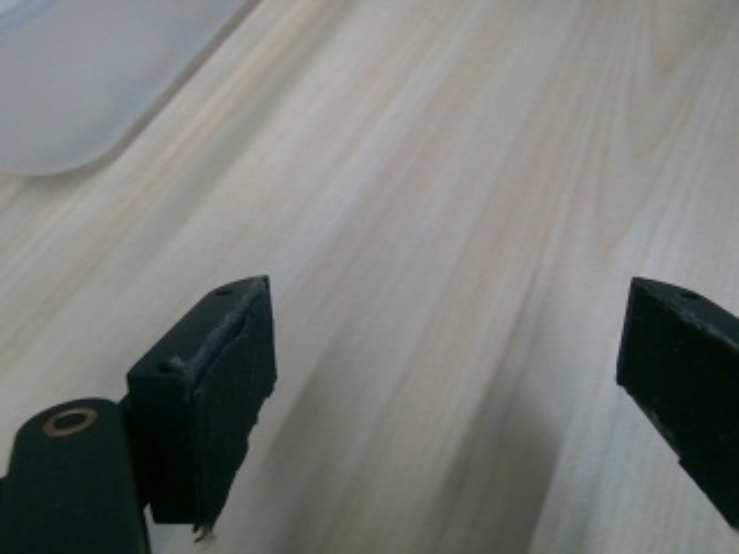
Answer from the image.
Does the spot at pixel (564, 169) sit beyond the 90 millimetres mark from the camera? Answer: Yes
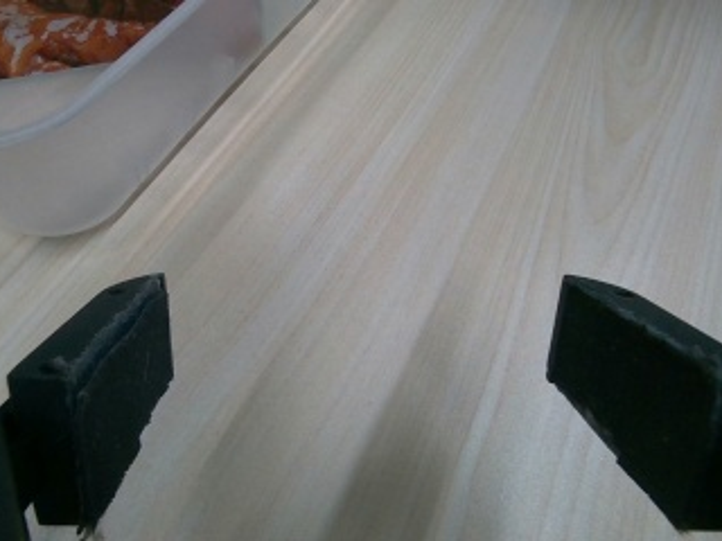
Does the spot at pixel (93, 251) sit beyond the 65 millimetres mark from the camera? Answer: Yes
